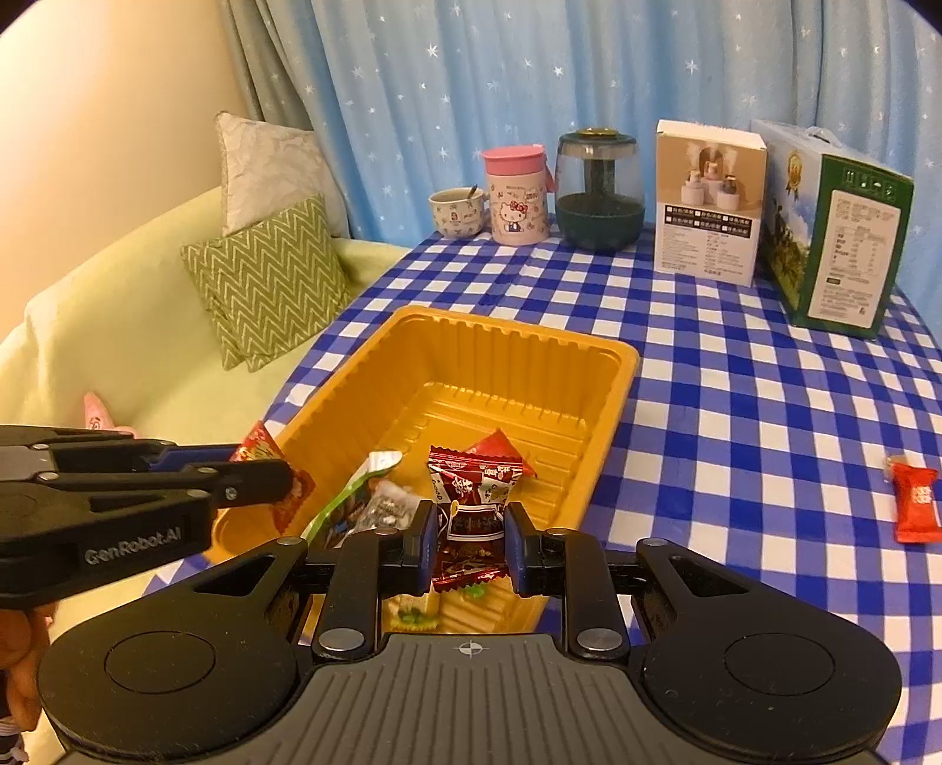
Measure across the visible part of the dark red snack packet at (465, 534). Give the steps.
True span ≈ 4.3 cm
Edges: (459, 586), (476, 456)
Apparent span = √((476 - 459)² + (586 - 456)²) = 131 px
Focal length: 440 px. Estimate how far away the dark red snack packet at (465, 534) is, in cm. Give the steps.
Depth = focal length × true span / apparent span = 440 × 4.3 / 131 = 14.4 cm
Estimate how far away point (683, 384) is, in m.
0.362
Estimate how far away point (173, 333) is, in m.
1.047
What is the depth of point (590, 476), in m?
0.240
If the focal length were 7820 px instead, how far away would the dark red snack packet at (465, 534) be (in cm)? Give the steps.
Depth = focal length × true span / apparent span = 7820 × 4.3 / 131 = 256.7 cm
